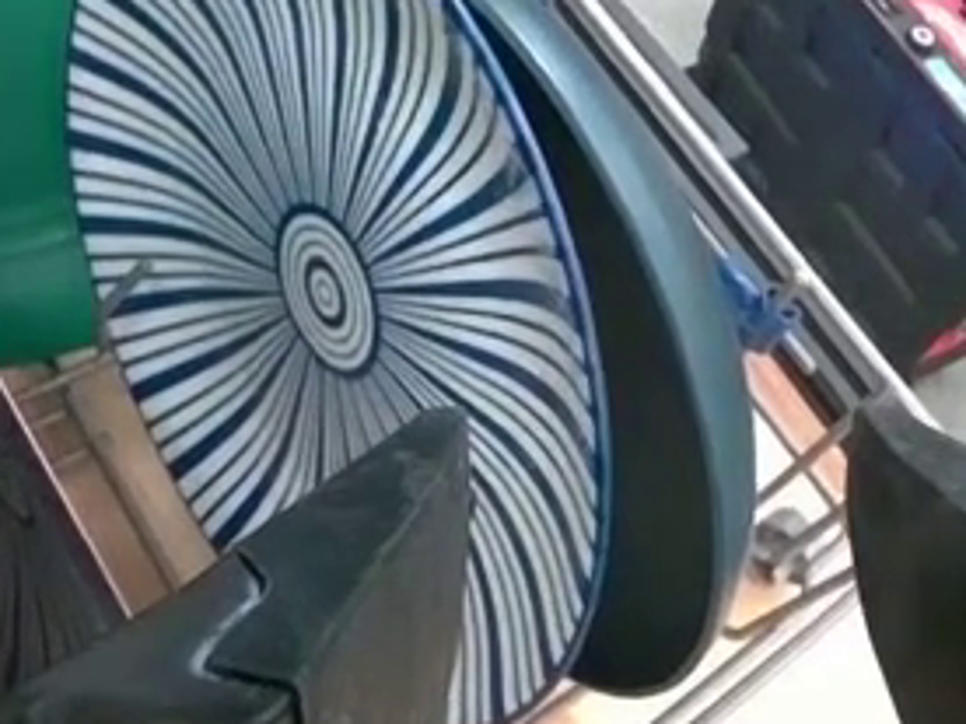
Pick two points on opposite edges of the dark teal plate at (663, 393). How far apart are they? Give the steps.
Physical size ≈ 13.0 cm
Opposite edges: (557, 19), (689, 674)
Size in pixels = √((689 - 557)² + (674 - 19)²) = 668 px
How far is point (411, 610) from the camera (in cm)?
8.0
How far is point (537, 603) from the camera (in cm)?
23.5
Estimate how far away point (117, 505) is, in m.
0.35
